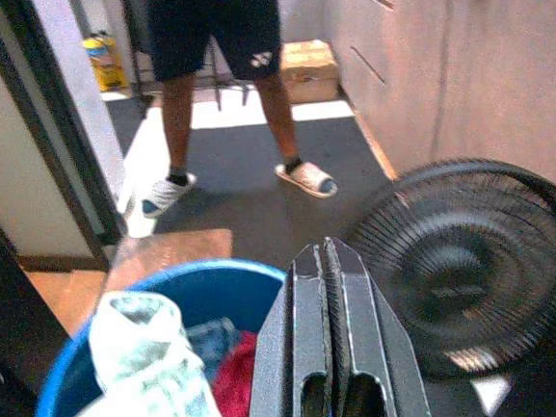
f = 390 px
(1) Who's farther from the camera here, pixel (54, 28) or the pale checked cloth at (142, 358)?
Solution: pixel (54, 28)
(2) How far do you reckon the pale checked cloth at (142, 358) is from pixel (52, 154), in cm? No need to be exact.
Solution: approx. 78 cm
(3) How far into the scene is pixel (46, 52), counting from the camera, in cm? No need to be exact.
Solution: approx. 96 cm
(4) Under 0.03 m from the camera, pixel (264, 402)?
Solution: no
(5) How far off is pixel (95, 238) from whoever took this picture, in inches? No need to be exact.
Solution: approx. 47 in
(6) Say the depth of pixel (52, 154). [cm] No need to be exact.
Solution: approx. 100 cm
